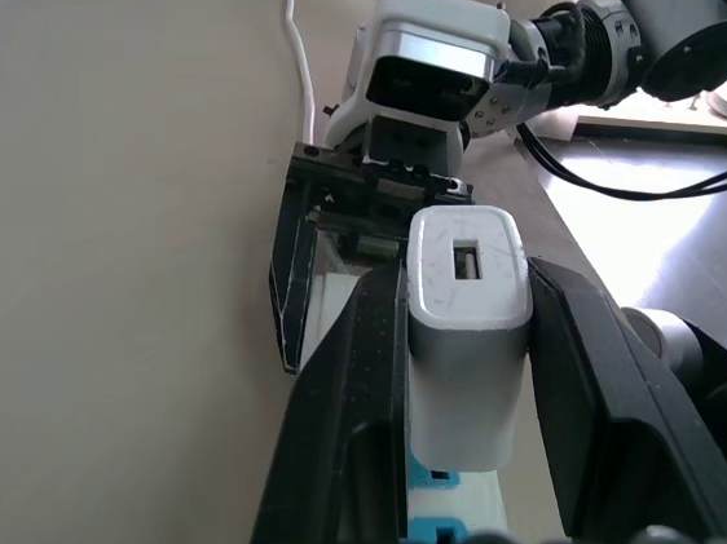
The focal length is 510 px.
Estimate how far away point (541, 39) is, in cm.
29.4
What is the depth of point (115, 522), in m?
0.14
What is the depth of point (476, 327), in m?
0.09
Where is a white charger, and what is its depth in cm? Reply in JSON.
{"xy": [466, 334], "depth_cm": 8.5}
